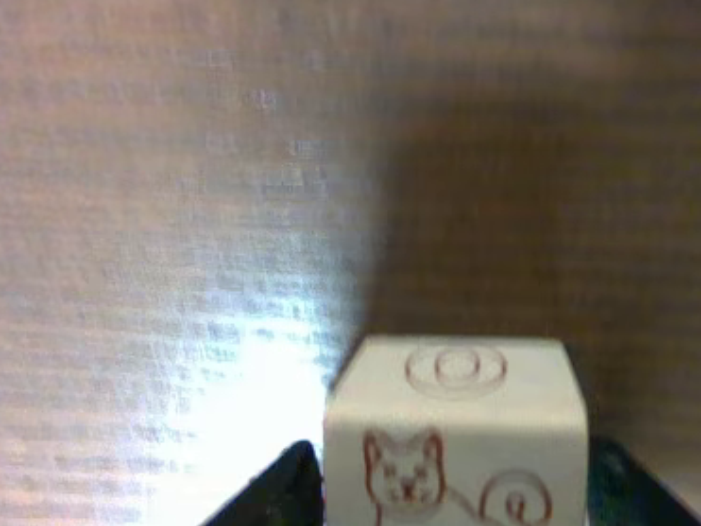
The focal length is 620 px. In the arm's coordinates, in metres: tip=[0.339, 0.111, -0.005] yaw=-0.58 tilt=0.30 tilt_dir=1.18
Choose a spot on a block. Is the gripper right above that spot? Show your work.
Block: pixel (454, 458)
Going straight down, the gripper lands at: (441, 491)
Error right in the picture: about 0.003 m
Error up in the picture: about 0.016 m
Picture right, in the arm's axes = (cos(yaw), sin(yaw)) = (cos(-0.58), sin(-0.58)) = (0.836, -0.548)
Picture up, in the arm's axes = (-sin(yaw), cos(yaw)) = (0.548, 0.836)
Move = error right * picture right + error up * picture up = 0.003 * (0.836, -0.548) + 0.016 * (0.548, 0.836) = (0.011, 0.012) m
Target = tip + move = (0.339, 0.111) + (0.011, 0.012) = (0.350, 0.123) m
Length of the move = sqrt(0.011^2 + 0.012^2) = 0.016 m
Lined up (within 0.02 m)? 0.016 < 0.02, so yes
